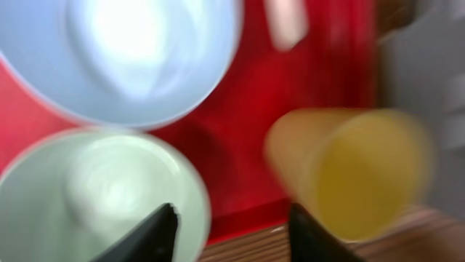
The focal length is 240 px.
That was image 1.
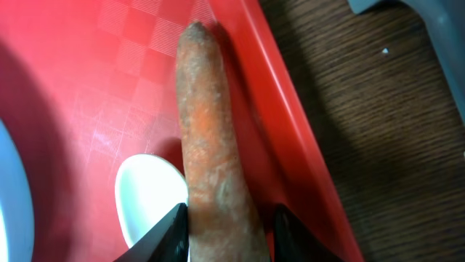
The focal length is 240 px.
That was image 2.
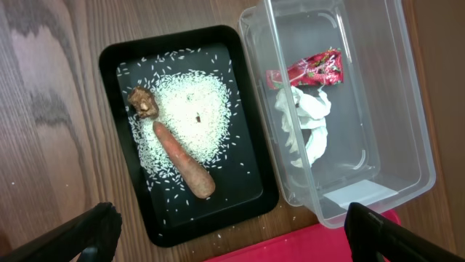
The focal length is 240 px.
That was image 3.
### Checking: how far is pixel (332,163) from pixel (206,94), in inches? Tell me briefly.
Just about 9.7 inches.

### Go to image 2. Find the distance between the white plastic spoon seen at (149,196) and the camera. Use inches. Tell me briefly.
Roughly 3.8 inches.

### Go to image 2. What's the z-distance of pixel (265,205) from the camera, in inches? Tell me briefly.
Estimated at 3.9 inches.

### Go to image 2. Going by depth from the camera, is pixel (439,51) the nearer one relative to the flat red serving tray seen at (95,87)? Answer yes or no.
yes

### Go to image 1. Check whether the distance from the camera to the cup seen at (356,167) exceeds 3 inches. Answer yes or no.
yes

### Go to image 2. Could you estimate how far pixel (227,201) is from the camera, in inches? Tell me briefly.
I'd estimate 3.0 inches.

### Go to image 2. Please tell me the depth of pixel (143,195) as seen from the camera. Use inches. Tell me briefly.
Maybe 3.8 inches.

